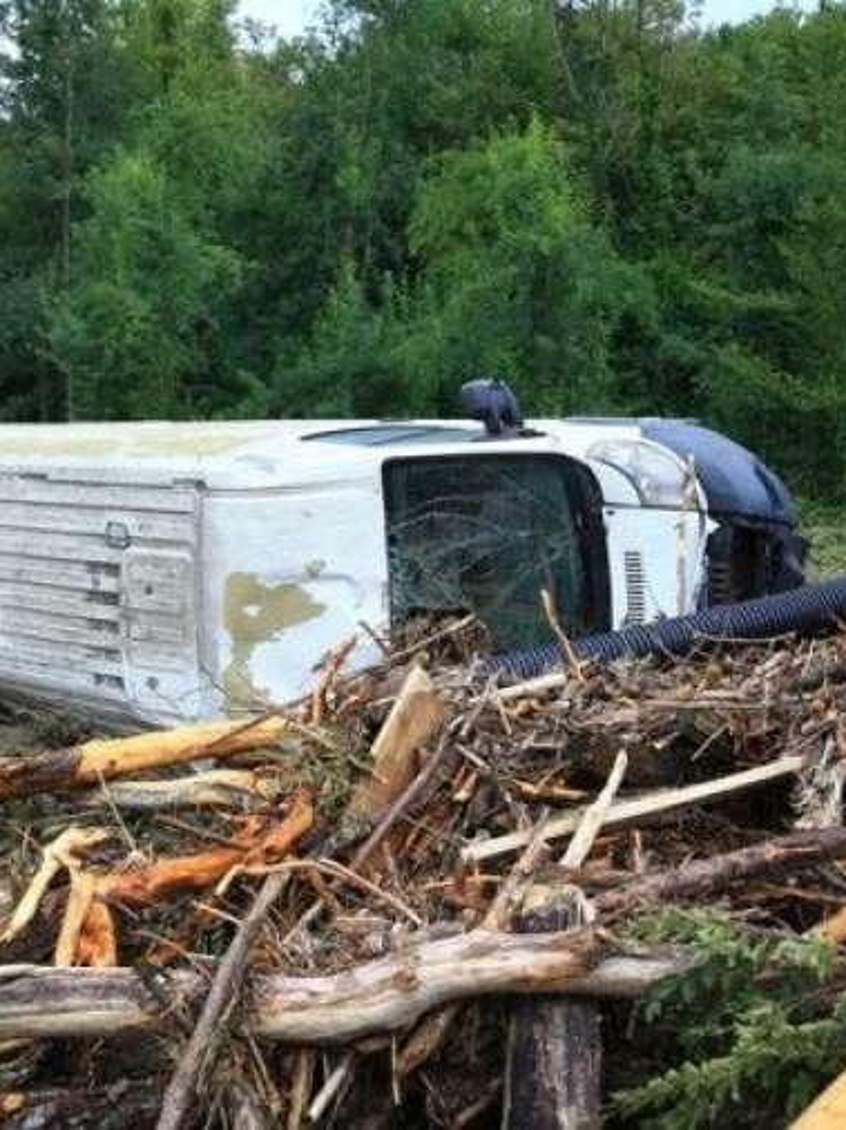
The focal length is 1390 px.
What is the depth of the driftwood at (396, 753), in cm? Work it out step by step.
Edge pixels: (433, 676), (359, 824)
Physical size ≈ 35.9 cm
Size in the image = √((433 - 359)² + (824 - 676)²) = 165 px
Distance from the camera = focal length × physical size / size in the image = 1390 × 35.9 / 165 = 302.4 cm
